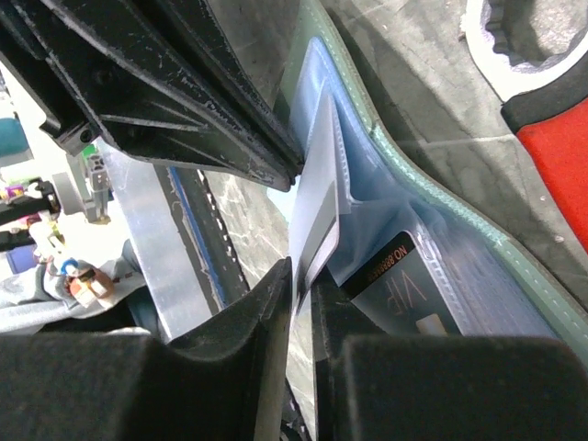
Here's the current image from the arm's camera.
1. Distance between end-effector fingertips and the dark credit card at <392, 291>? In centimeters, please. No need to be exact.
4 cm.
